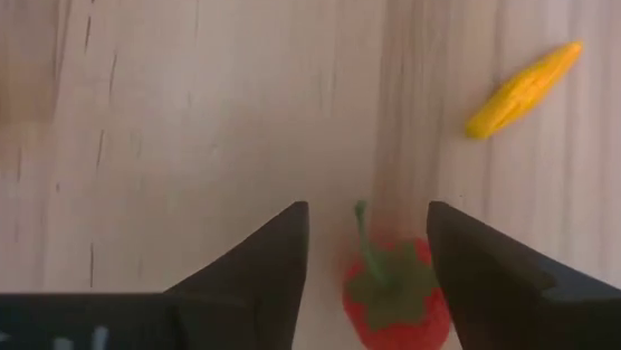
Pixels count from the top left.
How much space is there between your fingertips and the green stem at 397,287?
3.4 cm
